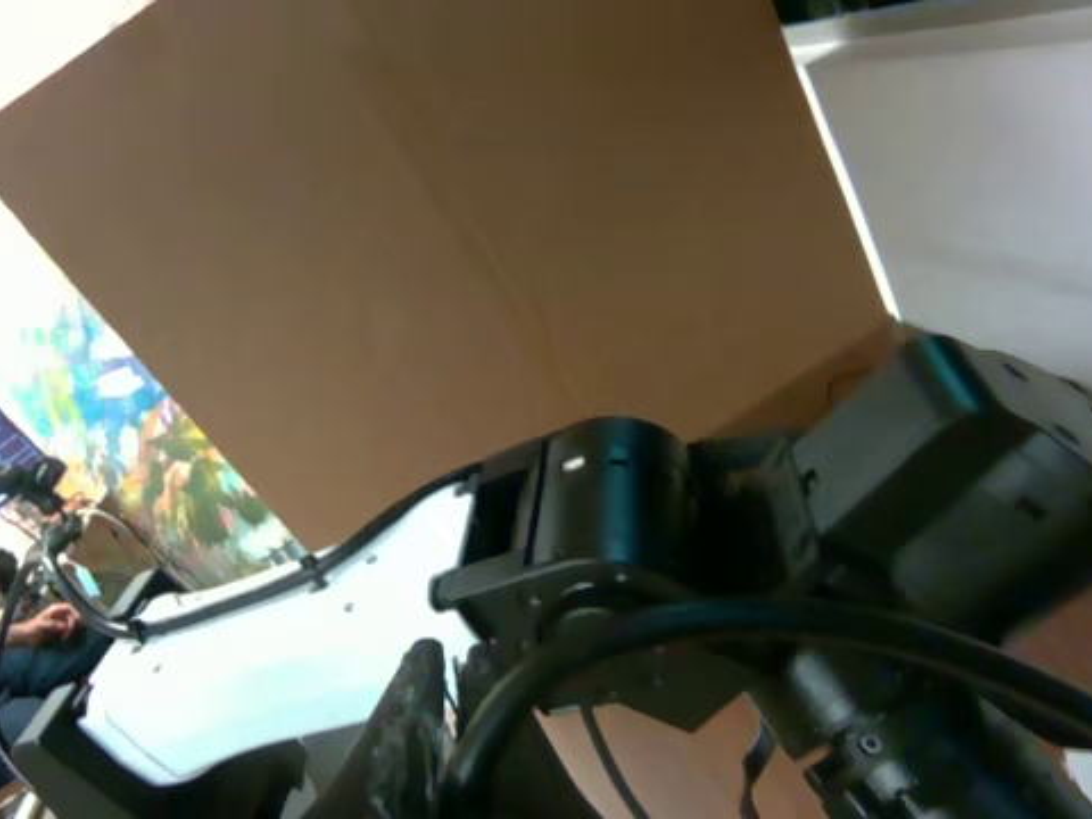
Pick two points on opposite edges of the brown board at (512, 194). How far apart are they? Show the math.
True size ≈ 83.1 cm
Endpoints: (103, 314), (806, 108)
Apparent size = √((806 − 103)² + (314 − 108)²) = 733 px
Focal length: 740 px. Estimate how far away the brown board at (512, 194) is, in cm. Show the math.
Distance from the camera = focal length × true size / apparent size = 740 × 83.1 / 733 = 83.9 cm
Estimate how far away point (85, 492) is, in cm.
249.2
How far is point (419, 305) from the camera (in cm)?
86.8
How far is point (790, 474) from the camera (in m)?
0.206
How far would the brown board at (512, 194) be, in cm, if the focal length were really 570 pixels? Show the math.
Distance from the camera = focal length × true size / apparent size = 570 × 83.1 / 733 = 64.6 cm
